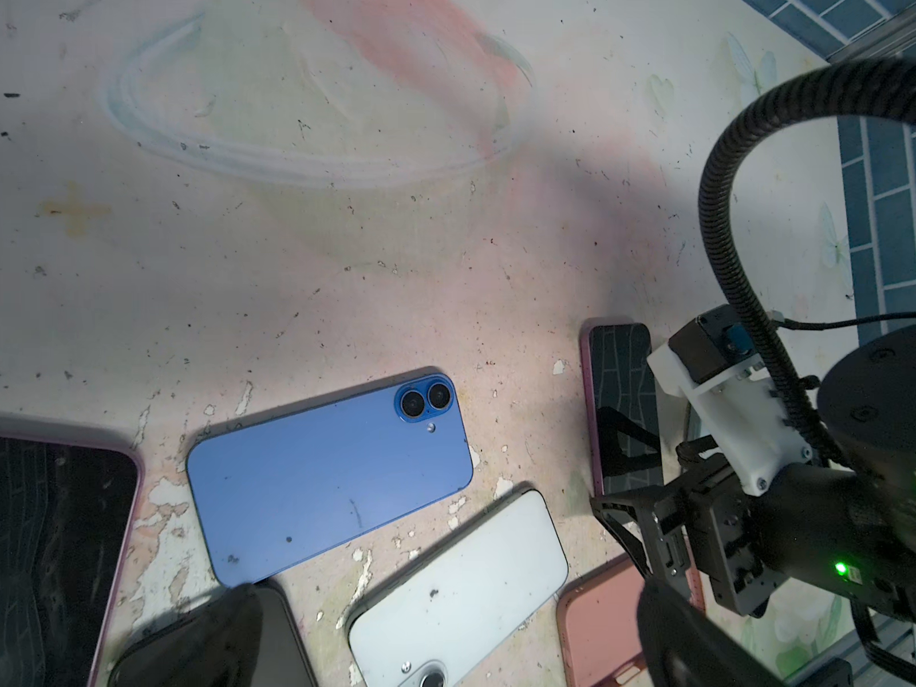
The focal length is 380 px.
> Would the blue phone at 303,480 sit on the right once the photo is rotated through 180 degrees?
yes
> Say someone nudges the blue phone at 303,480 straight toward the middle of the picture. Would it slide right or left?
right
